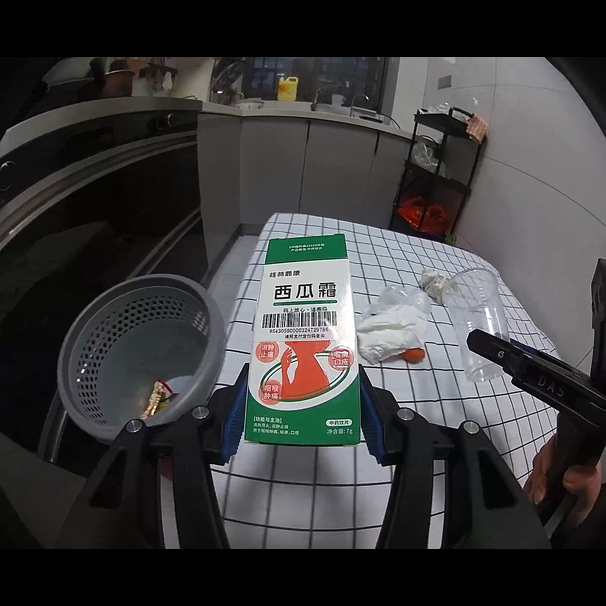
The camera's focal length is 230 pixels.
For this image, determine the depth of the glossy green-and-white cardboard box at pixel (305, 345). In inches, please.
4.2

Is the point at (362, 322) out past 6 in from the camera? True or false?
True

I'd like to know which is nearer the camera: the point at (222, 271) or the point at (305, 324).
point at (305, 324)

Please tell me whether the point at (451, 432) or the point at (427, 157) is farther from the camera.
point at (427, 157)

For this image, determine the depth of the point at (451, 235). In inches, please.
34.4

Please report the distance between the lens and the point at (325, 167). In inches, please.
41.5

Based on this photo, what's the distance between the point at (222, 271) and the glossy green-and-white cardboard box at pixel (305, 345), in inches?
42.4

